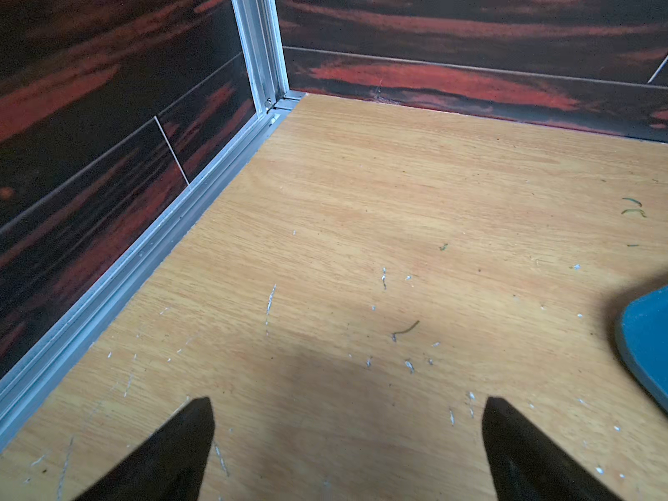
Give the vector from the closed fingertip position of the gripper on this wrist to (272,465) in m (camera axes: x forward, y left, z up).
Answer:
(0.051, 0.035, -0.053)

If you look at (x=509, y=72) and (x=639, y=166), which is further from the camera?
(x=509, y=72)

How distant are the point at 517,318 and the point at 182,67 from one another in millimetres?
385

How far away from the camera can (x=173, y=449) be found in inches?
2.92

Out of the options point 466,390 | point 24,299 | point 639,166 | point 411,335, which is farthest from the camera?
point 639,166

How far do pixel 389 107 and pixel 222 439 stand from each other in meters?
0.37

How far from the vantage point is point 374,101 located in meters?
0.41

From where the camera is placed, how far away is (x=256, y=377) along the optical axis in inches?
6.79

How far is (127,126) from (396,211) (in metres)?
0.26

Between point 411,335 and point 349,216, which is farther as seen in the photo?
point 349,216

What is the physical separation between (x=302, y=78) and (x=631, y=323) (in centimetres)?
44.8

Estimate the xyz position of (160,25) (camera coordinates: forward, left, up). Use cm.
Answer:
(27.5, 16.4, 20.0)

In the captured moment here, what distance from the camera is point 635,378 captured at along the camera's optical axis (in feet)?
0.52

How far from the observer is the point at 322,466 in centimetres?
14.4

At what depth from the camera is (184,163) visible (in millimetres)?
339

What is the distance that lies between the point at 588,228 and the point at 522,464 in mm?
240

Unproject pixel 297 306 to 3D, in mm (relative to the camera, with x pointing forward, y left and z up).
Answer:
(201, 25, -38)

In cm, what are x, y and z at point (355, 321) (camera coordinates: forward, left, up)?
(19.1, -1.6, -4.6)

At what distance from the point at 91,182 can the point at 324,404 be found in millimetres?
261

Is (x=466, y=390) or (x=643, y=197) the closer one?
(x=466, y=390)

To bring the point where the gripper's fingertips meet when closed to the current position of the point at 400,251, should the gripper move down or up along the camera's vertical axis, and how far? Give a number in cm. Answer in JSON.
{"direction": "up", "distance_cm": 5.1}

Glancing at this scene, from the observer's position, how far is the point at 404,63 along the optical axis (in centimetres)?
36.1

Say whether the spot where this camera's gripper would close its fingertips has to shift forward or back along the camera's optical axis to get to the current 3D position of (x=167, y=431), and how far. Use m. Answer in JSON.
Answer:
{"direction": "back", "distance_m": 0.019}

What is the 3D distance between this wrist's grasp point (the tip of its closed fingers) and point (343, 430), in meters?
0.07

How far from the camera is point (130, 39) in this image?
10.00 inches

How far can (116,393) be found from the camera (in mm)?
173

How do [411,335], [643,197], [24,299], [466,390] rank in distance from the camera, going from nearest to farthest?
[466,390] < [411,335] < [24,299] < [643,197]
